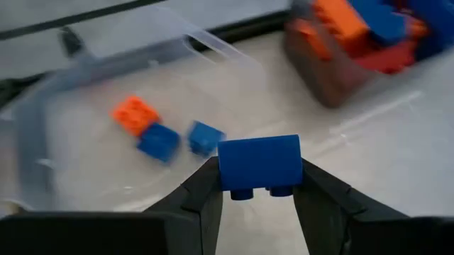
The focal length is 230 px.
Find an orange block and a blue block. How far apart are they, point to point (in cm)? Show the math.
Orange block: at (135, 114), depth: about 22.2 cm
Blue block: at (259, 164), depth: about 8.5 cm
Difference across the image: about 10.6 cm
Depth difference = 22.2 - 8.5 = 13.7 cm
Total distance = sqrt(difference across the image^2 + depth difference^2) = sqrt(10.6^2 + 13.7^2) = 17.3 cm
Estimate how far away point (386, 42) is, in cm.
20.3
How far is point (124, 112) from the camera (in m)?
0.223
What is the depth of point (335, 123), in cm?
25.9
